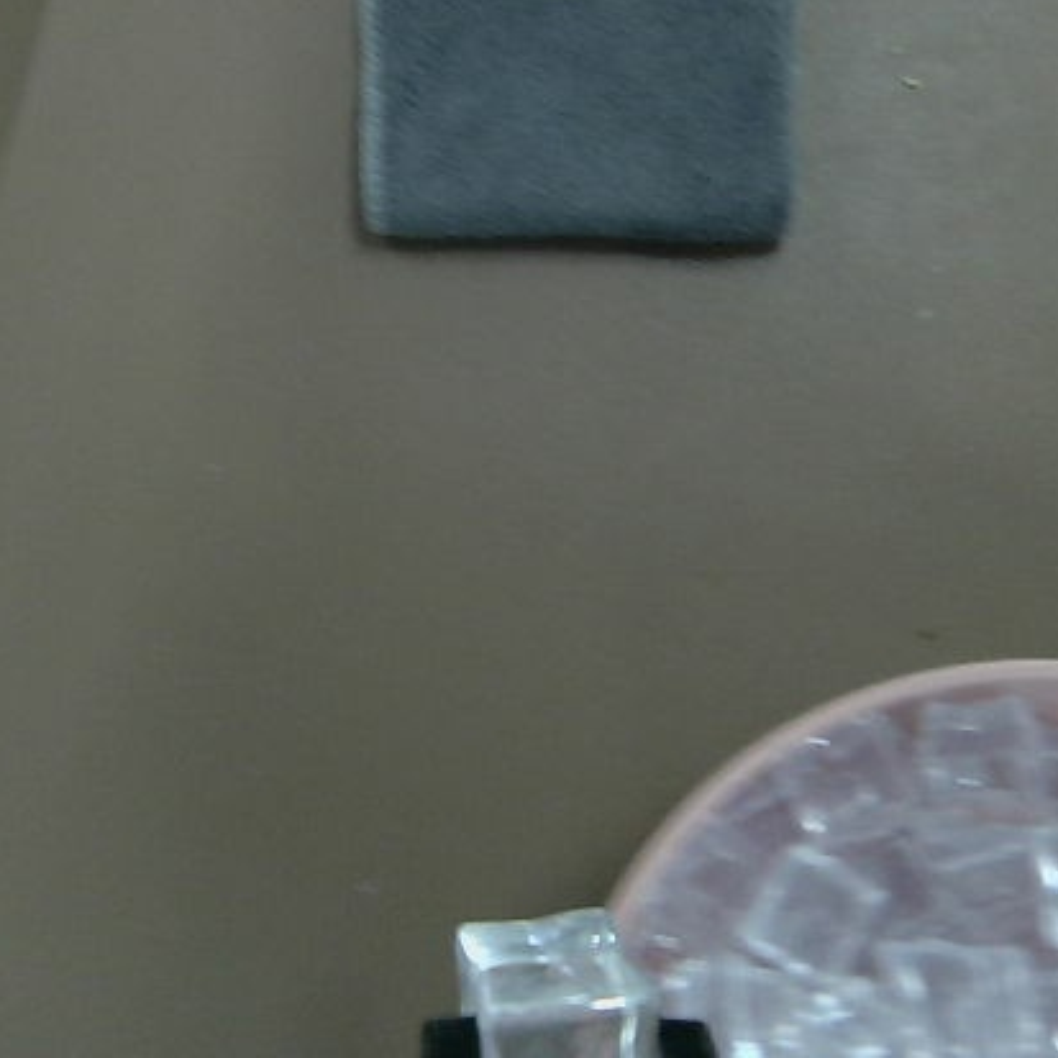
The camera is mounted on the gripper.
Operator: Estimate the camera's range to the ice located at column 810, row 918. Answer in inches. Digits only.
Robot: 10.0
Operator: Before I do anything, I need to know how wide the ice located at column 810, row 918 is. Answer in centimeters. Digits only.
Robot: 2.6
